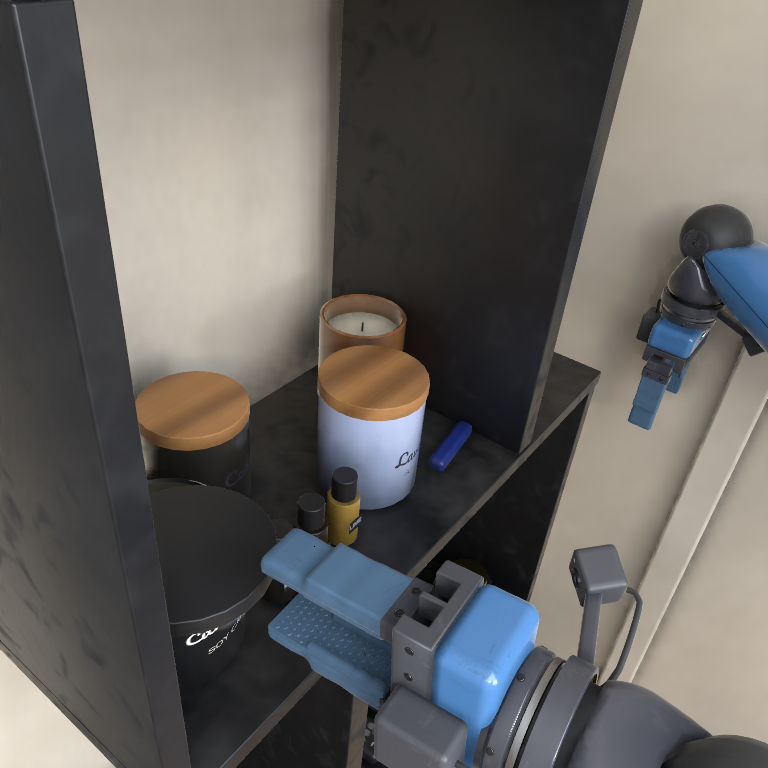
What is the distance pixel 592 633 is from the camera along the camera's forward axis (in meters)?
0.35

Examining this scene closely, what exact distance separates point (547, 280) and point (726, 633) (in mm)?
817

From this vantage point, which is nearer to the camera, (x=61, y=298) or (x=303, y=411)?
(x=61, y=298)

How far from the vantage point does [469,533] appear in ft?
3.41

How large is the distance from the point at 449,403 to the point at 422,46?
1.048ft

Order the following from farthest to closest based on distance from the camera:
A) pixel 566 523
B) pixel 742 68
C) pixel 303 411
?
pixel 566 523, pixel 742 68, pixel 303 411

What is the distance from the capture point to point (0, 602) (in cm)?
43.7

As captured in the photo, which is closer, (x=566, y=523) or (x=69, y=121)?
(x=69, y=121)

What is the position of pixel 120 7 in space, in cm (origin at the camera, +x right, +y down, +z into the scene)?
(-16.9, -24.2, 46.4)

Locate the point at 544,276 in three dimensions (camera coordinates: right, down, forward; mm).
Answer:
(130, -87, 584)

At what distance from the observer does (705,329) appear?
0.85 metres

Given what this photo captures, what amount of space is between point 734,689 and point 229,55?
1.17m

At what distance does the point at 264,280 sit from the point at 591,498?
0.71 metres

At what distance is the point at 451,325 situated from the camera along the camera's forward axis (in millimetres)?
665

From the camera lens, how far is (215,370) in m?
0.68

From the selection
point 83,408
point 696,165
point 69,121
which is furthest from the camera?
point 696,165

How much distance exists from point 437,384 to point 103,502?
0.47 m

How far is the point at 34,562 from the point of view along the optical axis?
35.6 centimetres

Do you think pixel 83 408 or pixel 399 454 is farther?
pixel 399 454

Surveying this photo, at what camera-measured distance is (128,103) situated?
497 mm

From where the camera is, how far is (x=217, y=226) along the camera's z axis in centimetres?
61.0

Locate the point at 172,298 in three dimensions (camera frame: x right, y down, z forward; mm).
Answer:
(-176, -71, 602)

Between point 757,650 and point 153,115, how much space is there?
3.640 feet
